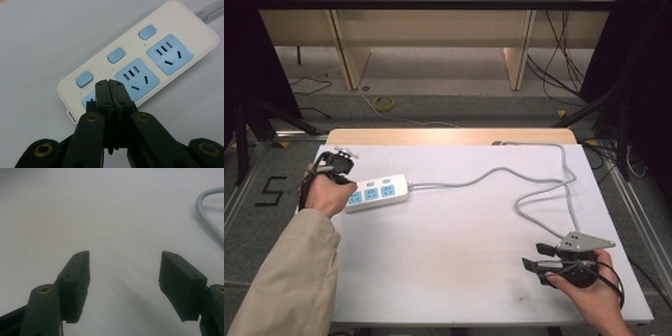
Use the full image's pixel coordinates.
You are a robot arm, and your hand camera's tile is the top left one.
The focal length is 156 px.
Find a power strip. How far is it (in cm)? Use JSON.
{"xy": [174, 17], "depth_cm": 16.5}
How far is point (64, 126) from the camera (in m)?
0.19
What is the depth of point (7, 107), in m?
0.20
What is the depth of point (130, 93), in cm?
15.4
